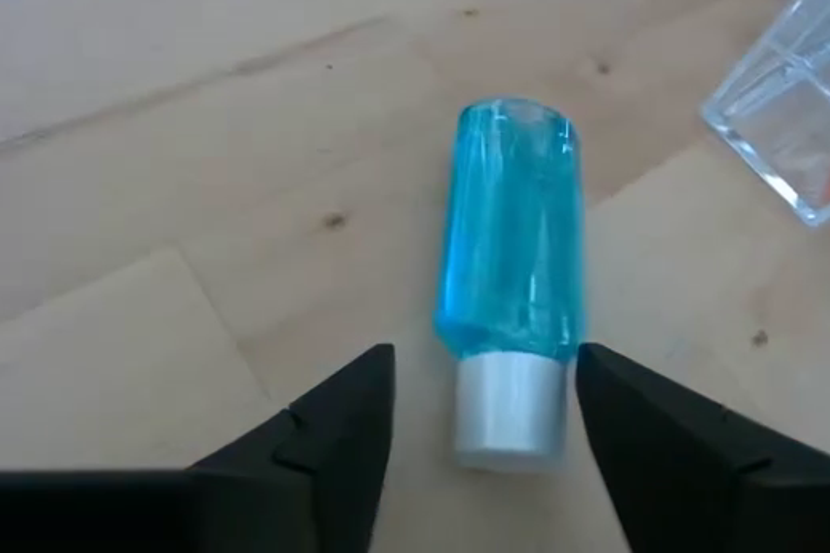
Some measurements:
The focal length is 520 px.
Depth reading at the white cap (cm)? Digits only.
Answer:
10.0
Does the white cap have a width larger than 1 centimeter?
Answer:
Yes
